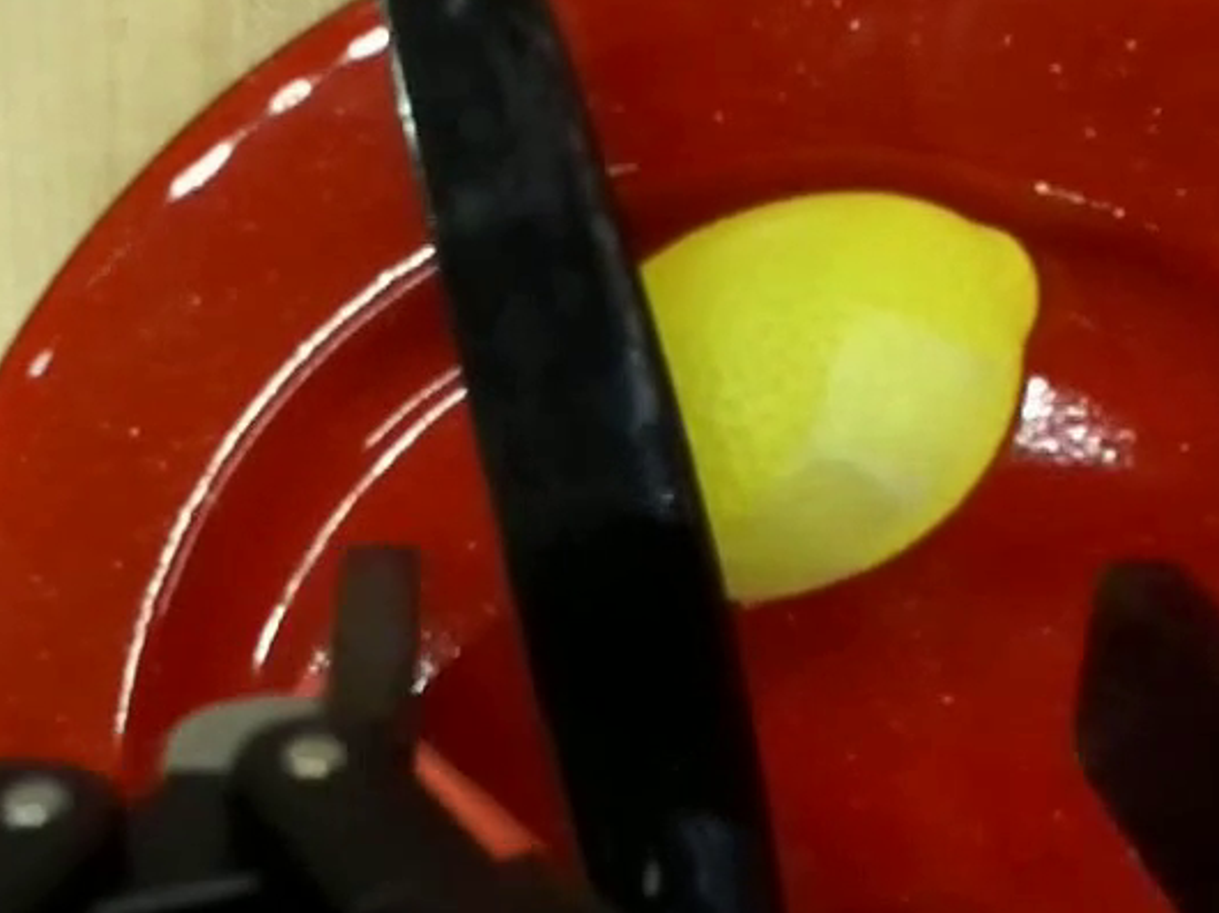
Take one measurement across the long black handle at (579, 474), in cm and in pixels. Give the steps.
True size ~ 1.9 cm
Opposite edges: (489, 496), (691, 448)
Size in the image = sqrt((691 - 489)**2 + (496 - 448)**2) = 208 px
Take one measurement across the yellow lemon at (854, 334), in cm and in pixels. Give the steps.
True size ~ 4.3 cm
Opposite edges: (815, 194), (914, 546)
Size in the image = sqrt((914 - 815)**2 + (546 - 194)**2) = 366 px
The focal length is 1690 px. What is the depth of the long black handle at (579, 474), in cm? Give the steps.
Distance from the camera = focal length * true size / size in the image = 1690 * 1.9 / 208 = 15.4 cm
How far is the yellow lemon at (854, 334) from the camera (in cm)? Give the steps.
Distance from the camera = focal length * true size / size in the image = 1690 * 4.3 / 366 = 19.9 cm
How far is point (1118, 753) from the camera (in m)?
0.16
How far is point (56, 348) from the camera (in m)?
0.23
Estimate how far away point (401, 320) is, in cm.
22.9
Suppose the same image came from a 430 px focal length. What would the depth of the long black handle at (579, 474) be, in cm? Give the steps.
Distance from the camera = focal length * true size / size in the image = 430 * 1.9 / 208 = 3.9 cm
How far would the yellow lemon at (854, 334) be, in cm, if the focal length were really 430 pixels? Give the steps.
Distance from the camera = focal length * true size / size in the image = 430 * 4.3 / 366 = 5.1 cm
